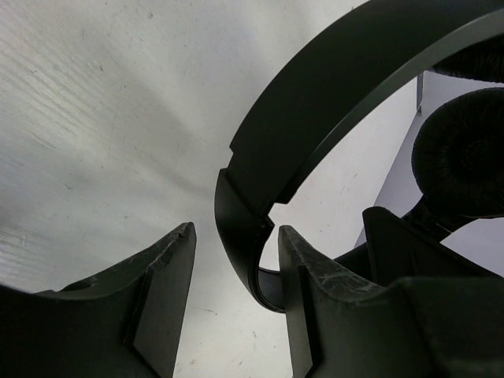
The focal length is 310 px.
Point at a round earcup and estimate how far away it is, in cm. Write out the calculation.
Location: (457, 157)
Endpoints: (457, 98), (457, 214)
Size in the image = 214 - 98 = 116 px
Physical size ≈ 6.2 cm
Depth = focal length · physical size / size in the image = 310 · 6.2 / 116 = 16.6 cm
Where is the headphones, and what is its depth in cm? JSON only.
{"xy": [296, 129], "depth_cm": 8.3}
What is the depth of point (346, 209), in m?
0.492
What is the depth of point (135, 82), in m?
0.162
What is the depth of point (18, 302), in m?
0.042
